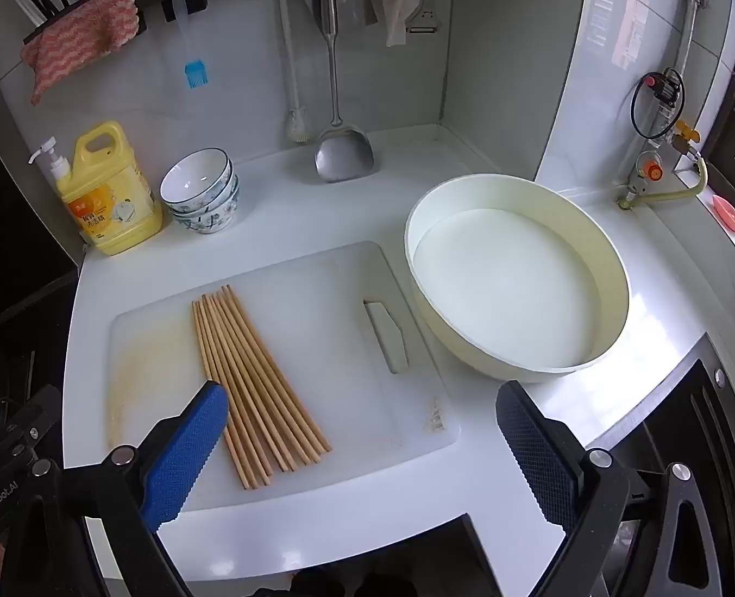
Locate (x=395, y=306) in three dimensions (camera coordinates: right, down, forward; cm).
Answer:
(3.3, 0.9, 38.6)

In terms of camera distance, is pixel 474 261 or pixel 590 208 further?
pixel 590 208

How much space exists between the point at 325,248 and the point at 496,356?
272 mm

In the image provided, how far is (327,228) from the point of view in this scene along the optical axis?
47.3 cm

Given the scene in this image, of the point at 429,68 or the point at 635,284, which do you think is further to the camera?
the point at 429,68

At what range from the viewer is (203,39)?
1.071ft

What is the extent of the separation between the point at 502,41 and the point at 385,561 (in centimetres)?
67.1

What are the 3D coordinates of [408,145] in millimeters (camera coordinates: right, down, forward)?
(80, -297, 600)

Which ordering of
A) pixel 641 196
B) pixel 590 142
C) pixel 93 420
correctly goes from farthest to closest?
pixel 641 196 > pixel 590 142 > pixel 93 420

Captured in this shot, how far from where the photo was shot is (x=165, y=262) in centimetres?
44.7

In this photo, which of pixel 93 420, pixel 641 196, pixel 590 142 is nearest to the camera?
pixel 93 420

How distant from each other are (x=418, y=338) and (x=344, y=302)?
0.094m

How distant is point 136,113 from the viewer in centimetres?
36.7

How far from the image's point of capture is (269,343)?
1.170 feet

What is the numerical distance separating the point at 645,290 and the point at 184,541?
70.9cm

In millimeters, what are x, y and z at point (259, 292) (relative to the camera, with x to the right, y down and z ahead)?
(-132, -7, 395)

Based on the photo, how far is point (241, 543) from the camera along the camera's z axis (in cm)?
23.9

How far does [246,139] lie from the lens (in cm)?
49.3

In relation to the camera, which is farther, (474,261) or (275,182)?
(275,182)

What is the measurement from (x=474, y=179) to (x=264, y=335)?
1.099ft

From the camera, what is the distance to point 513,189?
0.427 m

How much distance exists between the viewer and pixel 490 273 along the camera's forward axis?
1.286 ft

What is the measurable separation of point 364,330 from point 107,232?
445 mm
